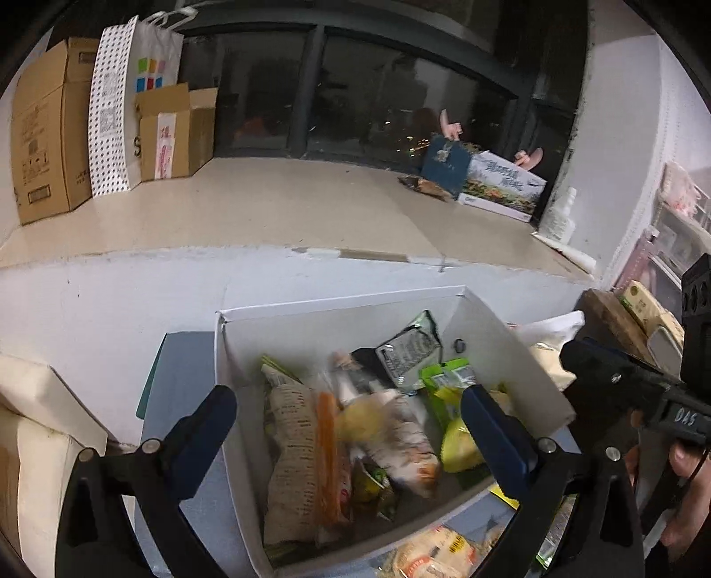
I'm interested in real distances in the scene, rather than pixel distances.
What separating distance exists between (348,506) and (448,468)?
111mm

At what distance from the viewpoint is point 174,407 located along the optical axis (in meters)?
0.245

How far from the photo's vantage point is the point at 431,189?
22.98 inches

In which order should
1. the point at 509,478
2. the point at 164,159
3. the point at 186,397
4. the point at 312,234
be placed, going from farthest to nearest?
the point at 164,159 → the point at 312,234 → the point at 186,397 → the point at 509,478

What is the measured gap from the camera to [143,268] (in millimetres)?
256

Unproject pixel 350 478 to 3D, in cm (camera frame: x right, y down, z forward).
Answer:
(0.0, 14.4, 19.9)

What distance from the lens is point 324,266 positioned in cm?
31.5

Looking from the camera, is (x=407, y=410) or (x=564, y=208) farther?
(x=564, y=208)

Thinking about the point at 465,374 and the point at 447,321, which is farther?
the point at 447,321

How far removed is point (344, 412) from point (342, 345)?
0.078 m

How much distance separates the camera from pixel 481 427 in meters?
0.084

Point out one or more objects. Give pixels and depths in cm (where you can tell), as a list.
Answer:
- yellow jelly cup (362, 423): 22.8 cm
- spotted bag (111, 111)
- white box (338, 307): 25.9 cm

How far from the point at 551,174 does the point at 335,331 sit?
0.862 m

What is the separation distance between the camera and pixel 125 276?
0.832ft

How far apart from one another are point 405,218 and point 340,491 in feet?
1.321

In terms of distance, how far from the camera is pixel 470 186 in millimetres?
593

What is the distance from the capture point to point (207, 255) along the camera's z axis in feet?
0.892

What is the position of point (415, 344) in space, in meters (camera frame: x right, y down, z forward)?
(0.073, 0.042, 0.303)
